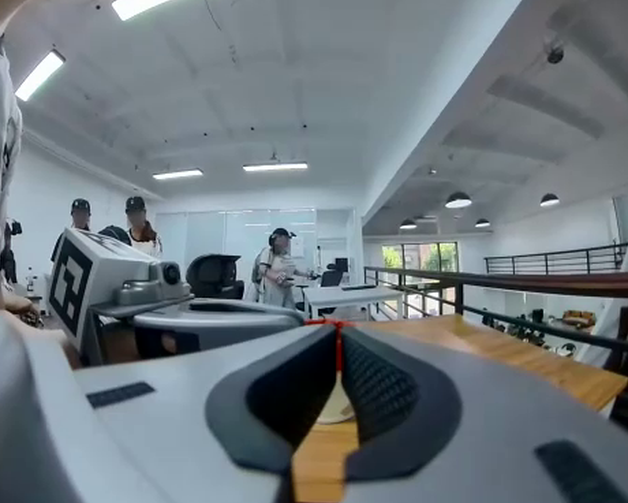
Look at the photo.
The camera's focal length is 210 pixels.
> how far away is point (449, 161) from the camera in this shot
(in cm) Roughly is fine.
It's roughly 376 centimeters from the lens.
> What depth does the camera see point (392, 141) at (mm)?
2218 millimeters, roughly.
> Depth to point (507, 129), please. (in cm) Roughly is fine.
About 249 centimeters.
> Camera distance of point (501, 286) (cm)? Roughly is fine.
That's 80 centimeters.
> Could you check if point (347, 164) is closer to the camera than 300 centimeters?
nope
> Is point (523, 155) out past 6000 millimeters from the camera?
nope
